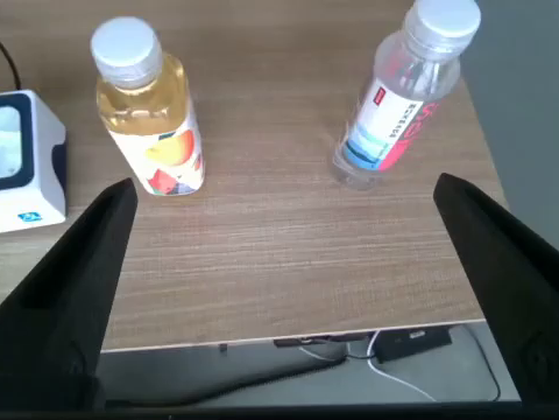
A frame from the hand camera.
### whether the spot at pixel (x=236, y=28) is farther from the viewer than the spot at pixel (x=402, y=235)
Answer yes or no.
Yes

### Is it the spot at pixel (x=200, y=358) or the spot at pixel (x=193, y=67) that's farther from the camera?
Farther: the spot at pixel (x=200, y=358)

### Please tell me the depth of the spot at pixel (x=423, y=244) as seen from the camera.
36.8 cm from the camera.

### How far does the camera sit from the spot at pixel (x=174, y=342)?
Estimated at 31.4 cm.

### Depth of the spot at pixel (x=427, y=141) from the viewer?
It's roughly 41.0 cm from the lens.

